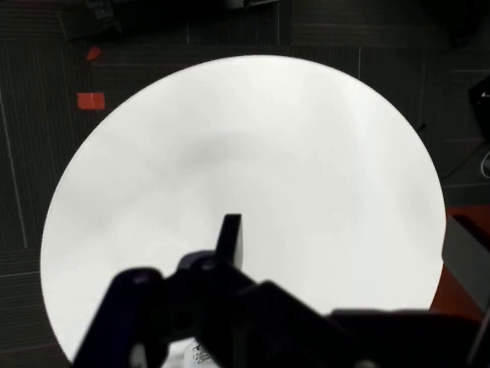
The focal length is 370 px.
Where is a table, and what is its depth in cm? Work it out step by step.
Location: (258, 178)
Edges: (44, 225), (434, 167)
Size in pixels = sqrt((434 - 44)**2 + (225 - 167)**2) = 394 px
True size ~ 55.7 cm
Distance = focal length * true size / size in pixels = 370 * 55.7 / 394 = 52.3 cm
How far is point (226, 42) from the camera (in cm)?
117.5
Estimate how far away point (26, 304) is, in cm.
117.4
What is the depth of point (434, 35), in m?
1.354
